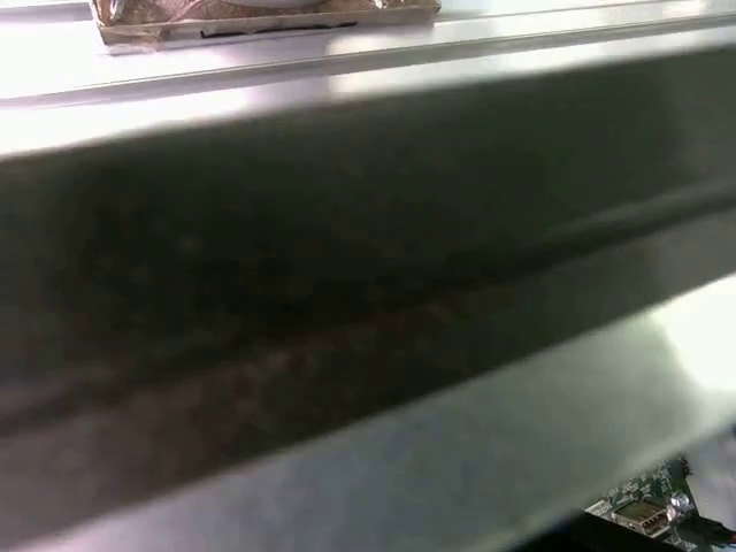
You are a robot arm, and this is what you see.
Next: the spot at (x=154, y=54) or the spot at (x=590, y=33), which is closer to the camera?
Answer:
The spot at (x=154, y=54)
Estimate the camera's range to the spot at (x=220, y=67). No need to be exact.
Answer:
203 mm
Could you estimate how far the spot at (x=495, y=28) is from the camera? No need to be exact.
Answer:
249 mm
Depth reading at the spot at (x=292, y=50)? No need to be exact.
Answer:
214 mm
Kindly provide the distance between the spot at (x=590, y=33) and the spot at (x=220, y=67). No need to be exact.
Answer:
214 mm
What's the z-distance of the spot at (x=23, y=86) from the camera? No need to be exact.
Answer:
180 mm
